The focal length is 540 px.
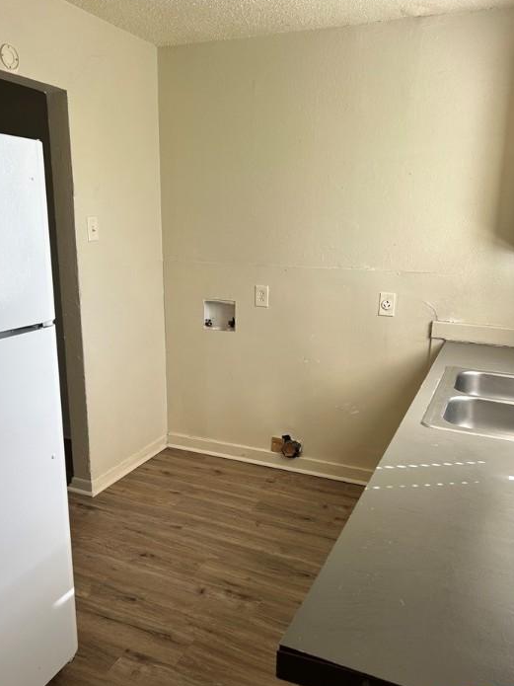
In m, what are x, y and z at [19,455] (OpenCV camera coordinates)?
(-0.65, 0.31, 1.47)

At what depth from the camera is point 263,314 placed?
3.12m

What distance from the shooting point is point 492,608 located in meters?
0.87

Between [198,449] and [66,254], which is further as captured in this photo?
[198,449]

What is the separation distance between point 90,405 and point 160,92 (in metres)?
1.81

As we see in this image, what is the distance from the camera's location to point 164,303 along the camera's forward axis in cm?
337

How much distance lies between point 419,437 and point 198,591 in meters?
1.20

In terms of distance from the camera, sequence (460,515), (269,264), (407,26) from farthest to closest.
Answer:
(269,264) > (407,26) > (460,515)

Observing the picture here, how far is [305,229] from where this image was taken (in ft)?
9.55

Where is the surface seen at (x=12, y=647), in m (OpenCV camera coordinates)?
(-0.68, 0.85, 1.48)

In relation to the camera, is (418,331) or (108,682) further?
(418,331)

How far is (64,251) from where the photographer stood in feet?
8.74

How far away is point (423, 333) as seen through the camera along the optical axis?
2.77m

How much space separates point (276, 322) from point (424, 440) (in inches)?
65.4

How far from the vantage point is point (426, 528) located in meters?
1.10

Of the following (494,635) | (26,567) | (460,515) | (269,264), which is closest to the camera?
(494,635)

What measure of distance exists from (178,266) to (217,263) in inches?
10.9

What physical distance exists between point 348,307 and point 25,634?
2066 mm

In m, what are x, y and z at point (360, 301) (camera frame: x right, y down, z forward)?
(0.55, -0.22, 2.87)

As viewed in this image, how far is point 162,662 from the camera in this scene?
1.83 meters

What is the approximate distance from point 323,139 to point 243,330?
114 centimetres

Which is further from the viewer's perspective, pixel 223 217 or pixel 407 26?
pixel 223 217

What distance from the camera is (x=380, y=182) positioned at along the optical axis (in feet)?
8.89
